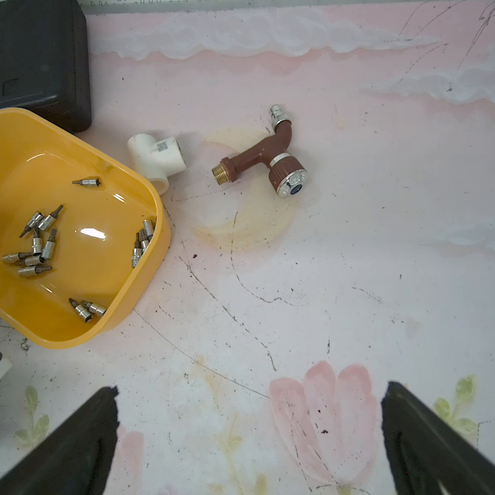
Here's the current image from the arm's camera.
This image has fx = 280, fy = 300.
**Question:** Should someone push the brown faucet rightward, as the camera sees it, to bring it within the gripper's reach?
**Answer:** no

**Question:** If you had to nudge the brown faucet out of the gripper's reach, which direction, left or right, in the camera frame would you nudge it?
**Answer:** right

